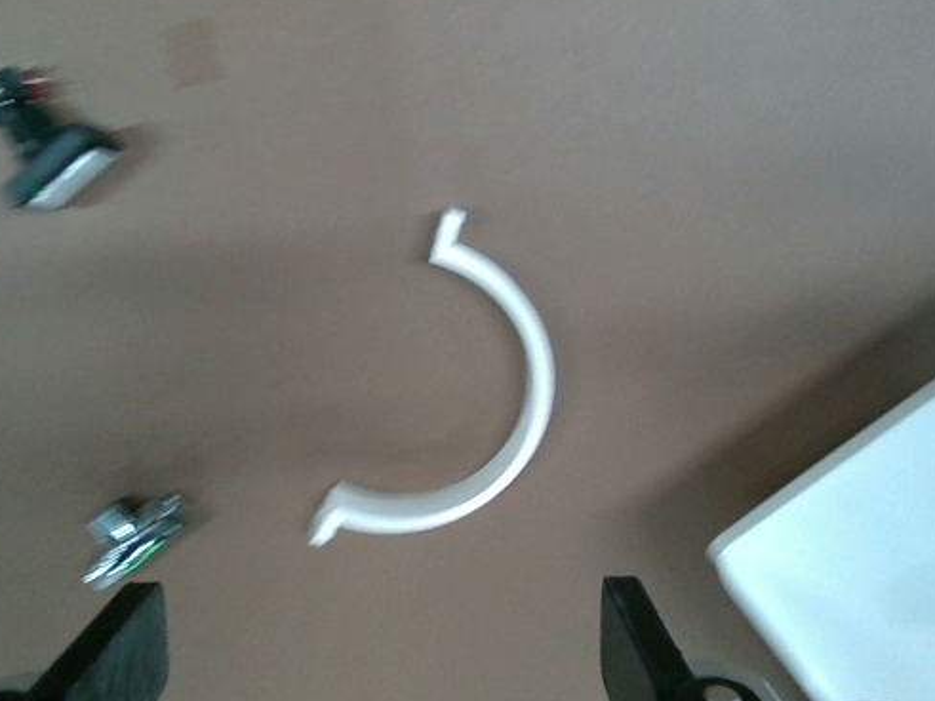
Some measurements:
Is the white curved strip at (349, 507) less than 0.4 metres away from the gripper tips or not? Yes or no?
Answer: yes
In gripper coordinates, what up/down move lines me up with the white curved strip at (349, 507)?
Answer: down by 0.065 metres
